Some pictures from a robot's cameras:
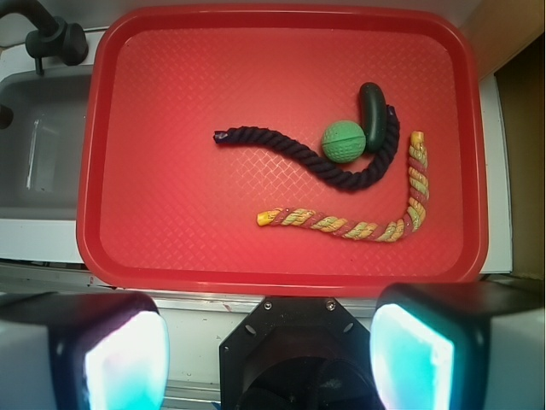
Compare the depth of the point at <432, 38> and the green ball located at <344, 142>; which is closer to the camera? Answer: The green ball located at <344, 142>
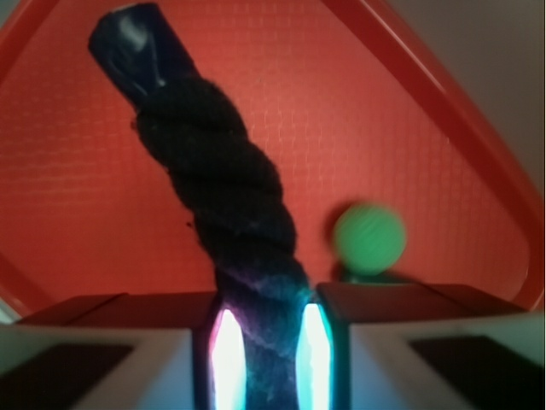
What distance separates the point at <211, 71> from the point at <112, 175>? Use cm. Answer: ~9.0 cm
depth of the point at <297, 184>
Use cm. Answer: ~18.2 cm
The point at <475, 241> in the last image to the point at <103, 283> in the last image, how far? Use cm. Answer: ~26.6 cm
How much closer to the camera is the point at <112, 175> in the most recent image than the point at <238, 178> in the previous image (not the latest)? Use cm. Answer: 11.8 cm
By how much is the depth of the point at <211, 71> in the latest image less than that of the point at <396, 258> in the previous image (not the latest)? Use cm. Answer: 10.9 cm
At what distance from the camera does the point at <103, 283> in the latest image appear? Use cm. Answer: ~18.8 cm
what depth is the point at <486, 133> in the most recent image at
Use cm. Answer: ~18.0 cm
